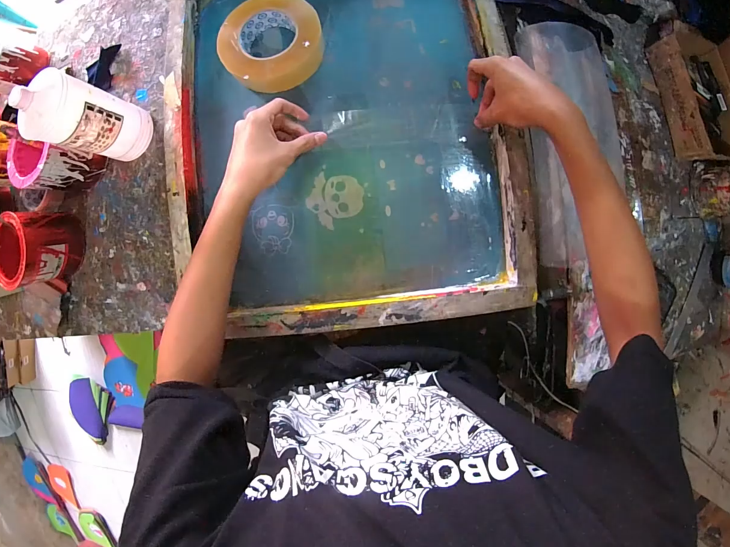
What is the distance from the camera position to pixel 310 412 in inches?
14.29

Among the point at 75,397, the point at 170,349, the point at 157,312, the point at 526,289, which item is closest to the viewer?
the point at 170,349

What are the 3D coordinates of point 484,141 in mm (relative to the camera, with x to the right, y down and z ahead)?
(157, -172, 443)

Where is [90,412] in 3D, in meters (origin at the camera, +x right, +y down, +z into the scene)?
(-1.087, 0.547, 1.089)

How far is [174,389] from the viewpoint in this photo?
1.086ft

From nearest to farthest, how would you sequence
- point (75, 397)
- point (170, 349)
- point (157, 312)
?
point (170, 349)
point (157, 312)
point (75, 397)

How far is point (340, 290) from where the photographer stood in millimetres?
472

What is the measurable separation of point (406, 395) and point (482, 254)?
21.6 cm

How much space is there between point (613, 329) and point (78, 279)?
2.431 feet

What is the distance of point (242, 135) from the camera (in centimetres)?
37.4

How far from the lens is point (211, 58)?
42.7 centimetres

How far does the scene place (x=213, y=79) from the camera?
0.435 meters

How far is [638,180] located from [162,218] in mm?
708

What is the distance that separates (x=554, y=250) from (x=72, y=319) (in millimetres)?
755

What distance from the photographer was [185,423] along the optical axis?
290 millimetres

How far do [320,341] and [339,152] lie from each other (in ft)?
0.788

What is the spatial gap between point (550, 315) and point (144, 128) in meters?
0.780

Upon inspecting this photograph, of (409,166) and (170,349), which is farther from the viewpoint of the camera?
(409,166)

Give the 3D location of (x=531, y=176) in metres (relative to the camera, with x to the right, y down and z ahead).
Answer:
(0.209, -0.122, 0.419)

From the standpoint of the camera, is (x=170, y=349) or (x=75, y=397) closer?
(x=170, y=349)

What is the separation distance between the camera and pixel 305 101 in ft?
1.442

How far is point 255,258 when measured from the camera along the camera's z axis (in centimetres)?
46.6
